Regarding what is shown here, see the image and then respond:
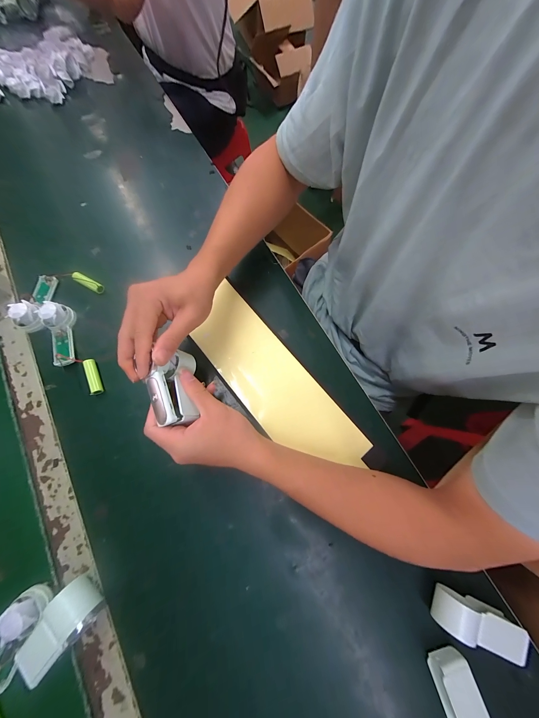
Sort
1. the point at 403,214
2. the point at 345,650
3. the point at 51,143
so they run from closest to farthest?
the point at 403,214, the point at 345,650, the point at 51,143

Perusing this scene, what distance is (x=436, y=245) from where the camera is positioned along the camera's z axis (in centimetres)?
21.4

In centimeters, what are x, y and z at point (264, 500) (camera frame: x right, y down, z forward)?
(-0.6, 18.3, 30.8)

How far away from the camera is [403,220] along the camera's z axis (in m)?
0.23

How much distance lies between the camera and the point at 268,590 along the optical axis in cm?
27.6

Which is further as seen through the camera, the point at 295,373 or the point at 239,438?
the point at 295,373

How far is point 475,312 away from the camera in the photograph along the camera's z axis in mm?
216

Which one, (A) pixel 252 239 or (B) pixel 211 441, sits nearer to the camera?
(B) pixel 211 441

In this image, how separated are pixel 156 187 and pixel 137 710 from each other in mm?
723

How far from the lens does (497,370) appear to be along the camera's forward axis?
0.701 feet

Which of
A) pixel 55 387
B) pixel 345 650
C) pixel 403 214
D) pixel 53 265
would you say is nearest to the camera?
pixel 403 214

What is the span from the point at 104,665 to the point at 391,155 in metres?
0.59

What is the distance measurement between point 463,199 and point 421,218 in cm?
3.5

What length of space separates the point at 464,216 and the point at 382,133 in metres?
0.10

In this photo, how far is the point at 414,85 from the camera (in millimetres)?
170

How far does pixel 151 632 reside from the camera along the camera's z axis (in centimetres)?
26.3

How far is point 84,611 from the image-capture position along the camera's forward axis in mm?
246

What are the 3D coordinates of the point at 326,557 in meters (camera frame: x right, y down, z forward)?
(0.069, 0.240, 0.287)

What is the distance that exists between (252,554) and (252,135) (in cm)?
208.2

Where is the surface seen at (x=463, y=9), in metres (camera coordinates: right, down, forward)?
(0.112, -0.202, 0.138)

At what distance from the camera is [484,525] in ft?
0.73

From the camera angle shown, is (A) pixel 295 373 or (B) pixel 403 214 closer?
(B) pixel 403 214

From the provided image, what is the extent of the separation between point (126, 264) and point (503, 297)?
485 millimetres
